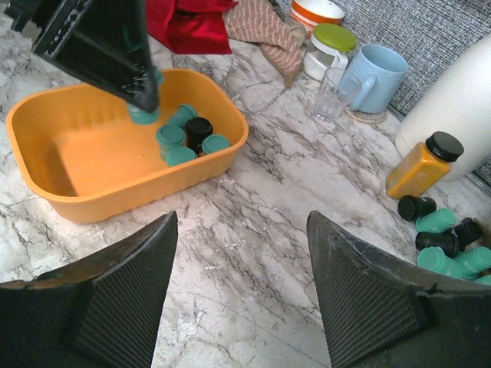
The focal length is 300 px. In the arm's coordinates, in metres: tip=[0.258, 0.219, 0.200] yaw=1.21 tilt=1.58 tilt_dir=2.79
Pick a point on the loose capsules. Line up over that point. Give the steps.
Loose capsules: at (441, 234)
Where the gripper would land: (199, 327)
Gap right in the image: about 0.301 m
Gap up in the image: about 0.125 m
Image right, in the arm's axes = (cos(yaw), sin(yaw)) = (cos(1.21), sin(1.21)) = (0.353, 0.936)
Image up, in the arm's axes = (-sin(yaw), cos(yaw)) = (-0.936, 0.353)
Move = gap right * image right + gap up * image up = 0.301 * (0.353, 0.936) + 0.125 * (-0.936, 0.353) = (-0.011, 0.326) m
Goal = tip + move = (0.258, 0.219) + (-0.011, 0.326) = (0.247, 0.545) m
Distance to move = sqrt((-0.011)^2 + 0.326^2) = 0.326 m
Lined up before moving (within 0.02 m)? 0.326 >= 0.02, so no
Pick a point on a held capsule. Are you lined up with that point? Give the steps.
Held capsule: at (143, 116)
Where the gripper would land: (199, 327)
Gap right in the image: about -0.073 m
Gap up in the image: about 0.119 m
Image right, in the arm's axes = (cos(yaw), sin(yaw)) = (cos(1.21), sin(1.21)) = (0.353, 0.936)
Image up, in the arm's axes = (-sin(yaw), cos(yaw)) = (-0.936, 0.353)
Move = gap right * image right + gap up * image up = -0.073 * (0.353, 0.936) + 0.119 * (-0.936, 0.353) = (-0.137, -0.026) m
Goal = tip + move = (0.258, 0.219) + (-0.137, -0.026) = (0.121, 0.193) m
Distance to move = sqrt((-0.137)^2 + (-0.026)^2) = 0.139 m
Lined up (within 0.02 m)? 0.139 >= 0.02, so no
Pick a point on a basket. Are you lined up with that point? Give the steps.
Basket: at (138, 187)
Where the gripper would land: (199, 327)
Gap right in the image: about -0.078 m
Gap up in the image: about 0.111 m
Image right, in the arm's axes = (cos(yaw), sin(yaw)) = (cos(1.21), sin(1.21)) = (0.353, 0.936)
Image up, in the arm's axes = (-sin(yaw), cos(yaw)) = (-0.936, 0.353)
Move = gap right * image right + gap up * image up = -0.078 * (0.353, 0.936) + 0.111 * (-0.936, 0.353) = (-0.131, -0.034) m
Goal = tip + move = (0.258, 0.219) + (-0.131, -0.034) = (0.127, 0.185) m
Distance to move = sqrt((-0.131)^2 + (-0.034)^2) = 0.135 m
Lined up (within 0.02 m)? 0.135 >= 0.02, so no
